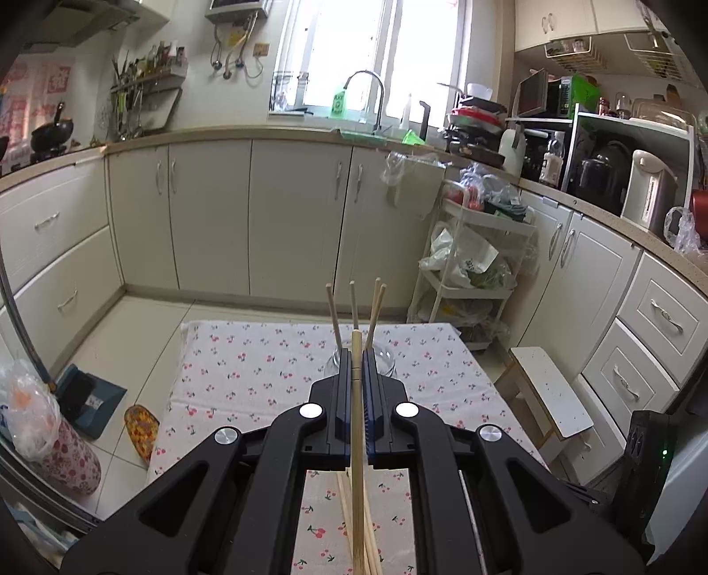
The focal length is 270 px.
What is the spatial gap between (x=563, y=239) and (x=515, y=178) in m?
0.386

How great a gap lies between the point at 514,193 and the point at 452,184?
9.84 inches

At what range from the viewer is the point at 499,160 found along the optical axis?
38.14 inches

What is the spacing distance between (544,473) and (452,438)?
0.103 ft

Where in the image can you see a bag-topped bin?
(49,438)

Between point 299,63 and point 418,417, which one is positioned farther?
point 299,63

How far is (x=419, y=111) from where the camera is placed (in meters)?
1.316

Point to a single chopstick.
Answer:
(357, 442)

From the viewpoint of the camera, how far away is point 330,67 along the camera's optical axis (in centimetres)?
121.0

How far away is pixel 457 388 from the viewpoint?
0.404 metres

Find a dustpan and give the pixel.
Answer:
[89,403]

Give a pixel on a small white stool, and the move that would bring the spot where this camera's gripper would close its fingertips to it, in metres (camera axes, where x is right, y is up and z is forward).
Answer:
(549, 389), offset (0.590, -0.270, 0.487)

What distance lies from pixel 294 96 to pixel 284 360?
1496mm

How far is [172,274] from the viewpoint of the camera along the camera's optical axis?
1.079 meters

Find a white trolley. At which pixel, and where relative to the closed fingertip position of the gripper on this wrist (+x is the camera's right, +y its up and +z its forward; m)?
(474, 270), offset (0.411, 0.094, 0.725)

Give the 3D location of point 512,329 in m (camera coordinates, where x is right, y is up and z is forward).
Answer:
(0.695, -0.179, 1.029)

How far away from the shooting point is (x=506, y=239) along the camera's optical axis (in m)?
0.939

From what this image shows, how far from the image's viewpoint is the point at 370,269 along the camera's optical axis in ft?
3.750

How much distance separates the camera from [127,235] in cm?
94.5

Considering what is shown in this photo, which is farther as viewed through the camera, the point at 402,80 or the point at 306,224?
the point at 402,80

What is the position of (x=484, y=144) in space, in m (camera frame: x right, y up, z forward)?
(0.605, 0.655, 1.020)
